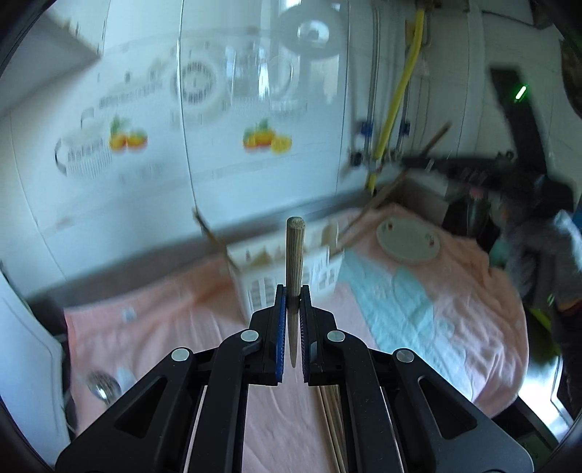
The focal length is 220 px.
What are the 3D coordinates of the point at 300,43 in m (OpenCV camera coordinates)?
(0.012, -0.348, 0.296)

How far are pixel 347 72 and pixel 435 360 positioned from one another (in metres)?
0.599

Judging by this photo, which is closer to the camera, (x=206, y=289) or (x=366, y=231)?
(x=206, y=289)

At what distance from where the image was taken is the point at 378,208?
2.059ft

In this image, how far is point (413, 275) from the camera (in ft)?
1.572

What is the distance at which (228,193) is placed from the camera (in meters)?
0.399

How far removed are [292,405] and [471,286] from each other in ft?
1.615

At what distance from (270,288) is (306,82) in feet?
1.224

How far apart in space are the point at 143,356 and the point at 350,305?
40.7cm

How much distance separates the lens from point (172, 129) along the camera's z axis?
28.2 cm

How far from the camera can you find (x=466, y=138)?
46.0 cm

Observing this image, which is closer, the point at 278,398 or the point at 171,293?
the point at 278,398

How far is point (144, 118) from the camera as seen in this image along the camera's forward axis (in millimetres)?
245

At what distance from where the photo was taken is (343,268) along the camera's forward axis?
505mm

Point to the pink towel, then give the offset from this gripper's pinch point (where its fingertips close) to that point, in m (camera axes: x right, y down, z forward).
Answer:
(164,328), offset (-0.243, 0.140, 0.215)

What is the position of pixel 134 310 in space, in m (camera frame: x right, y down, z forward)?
(-0.317, 0.150, 0.346)

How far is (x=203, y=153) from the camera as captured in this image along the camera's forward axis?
33.3 cm

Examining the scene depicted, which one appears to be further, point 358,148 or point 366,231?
point 366,231
